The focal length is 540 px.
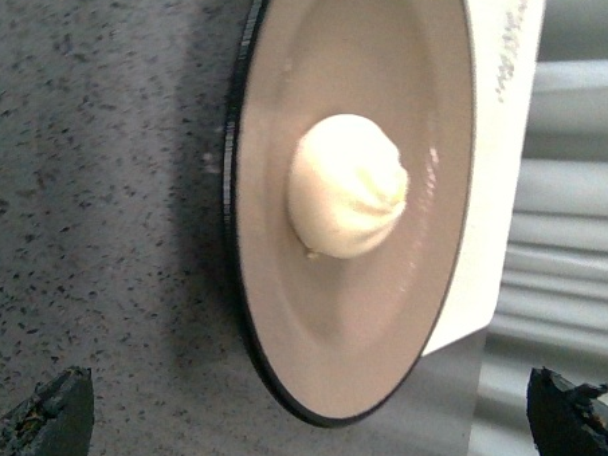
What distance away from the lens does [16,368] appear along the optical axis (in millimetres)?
147

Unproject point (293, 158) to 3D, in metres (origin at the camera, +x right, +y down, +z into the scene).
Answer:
(-0.005, -0.027, 0.218)

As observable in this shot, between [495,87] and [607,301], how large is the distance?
0.889 ft

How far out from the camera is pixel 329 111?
0.826ft

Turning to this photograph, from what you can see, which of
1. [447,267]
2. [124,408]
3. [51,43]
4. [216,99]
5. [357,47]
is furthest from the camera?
[447,267]

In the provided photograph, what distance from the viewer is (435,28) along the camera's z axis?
283 millimetres

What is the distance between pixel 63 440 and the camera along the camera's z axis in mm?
80

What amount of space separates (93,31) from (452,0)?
189 millimetres

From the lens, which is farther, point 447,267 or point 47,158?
point 447,267

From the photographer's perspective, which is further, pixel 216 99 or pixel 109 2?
pixel 216 99

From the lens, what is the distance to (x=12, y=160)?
14.2 centimetres

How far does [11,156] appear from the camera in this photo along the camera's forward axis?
0.142 meters

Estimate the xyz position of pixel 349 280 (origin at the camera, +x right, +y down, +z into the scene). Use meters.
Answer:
(0.023, 0.028, 0.278)

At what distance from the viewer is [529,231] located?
0.663m

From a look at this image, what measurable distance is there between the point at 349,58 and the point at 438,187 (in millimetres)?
107

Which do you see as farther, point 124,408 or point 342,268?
point 342,268

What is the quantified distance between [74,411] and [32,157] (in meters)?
0.090

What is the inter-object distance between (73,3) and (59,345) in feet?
0.338

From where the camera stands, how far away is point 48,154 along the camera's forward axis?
15.2cm

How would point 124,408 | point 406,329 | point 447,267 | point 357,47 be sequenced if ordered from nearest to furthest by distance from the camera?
point 124,408 < point 357,47 < point 406,329 < point 447,267

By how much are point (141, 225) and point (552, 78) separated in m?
0.603

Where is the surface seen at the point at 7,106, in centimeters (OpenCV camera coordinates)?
(-8.0, -3.3, 14.0)

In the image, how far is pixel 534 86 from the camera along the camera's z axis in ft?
2.165
